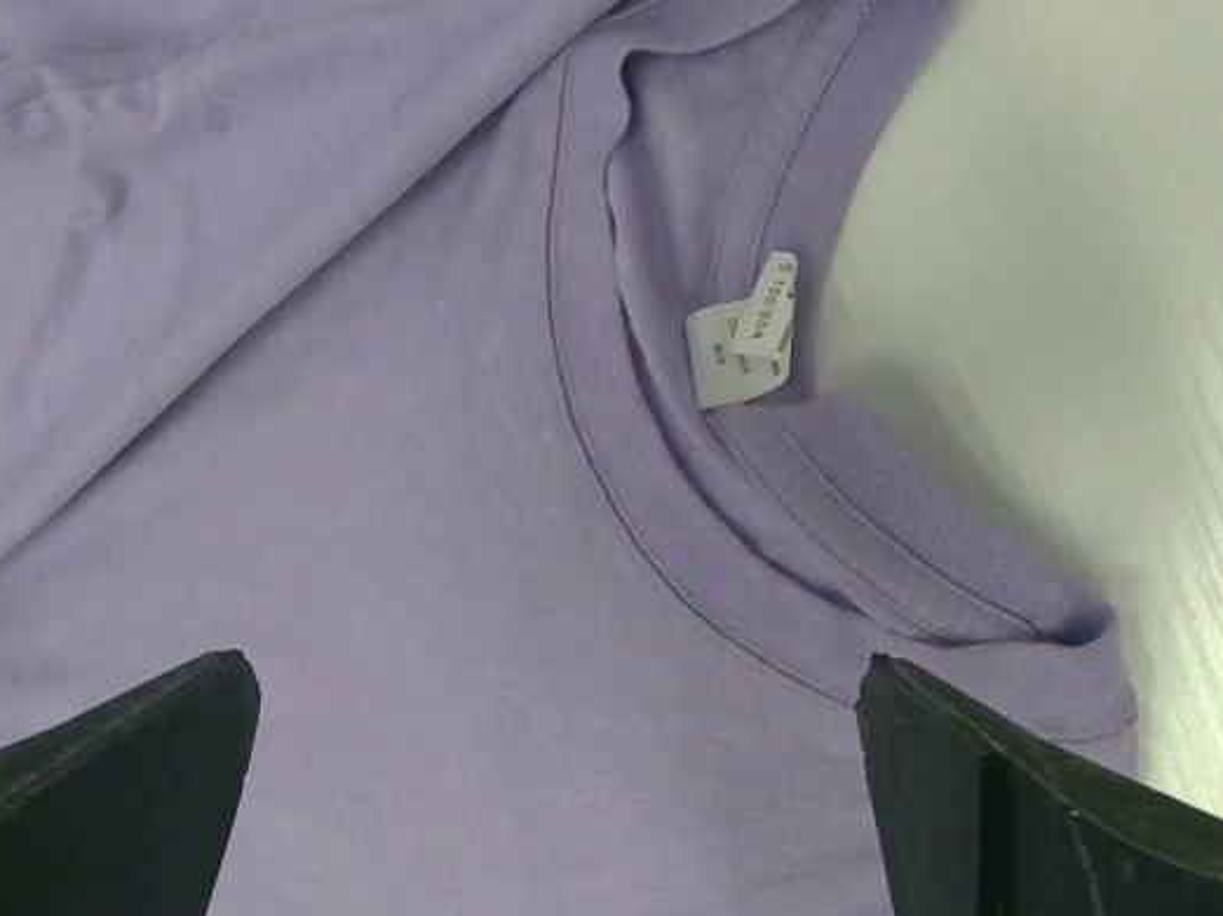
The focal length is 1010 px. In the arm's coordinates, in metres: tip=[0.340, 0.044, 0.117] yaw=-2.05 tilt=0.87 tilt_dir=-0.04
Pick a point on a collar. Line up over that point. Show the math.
Collar: pixel (726, 506)
Where the gripper would land: (757, 589)
Error right in the picture ≈ -0.008 m
Error up in the picture ≈ 0.020 m
Picture right, in the arm's axes = (cos(yaw), sin(yaw)) = (cos(-2.05), sin(-2.05)) = (-0.461, -0.887)
Picture up, in the arm's axes = (-sin(yaw), cos(yaw)) = (0.887, -0.461)
Move = error right × picture right + error up × picture up = -0.008 × (-0.461, -0.887) + 0.020 × (0.887, -0.461) = (0.021, -0.002) m
Goal = tip + move = (0.340, 0.044) + (0.021, -0.002) = (0.361, 0.042) m
Length of the move = √(0.021² + (-0.002)²) = 0.021 m
Already lined up (within 0.02 m)? 0.021 ≥ 0.02, so no
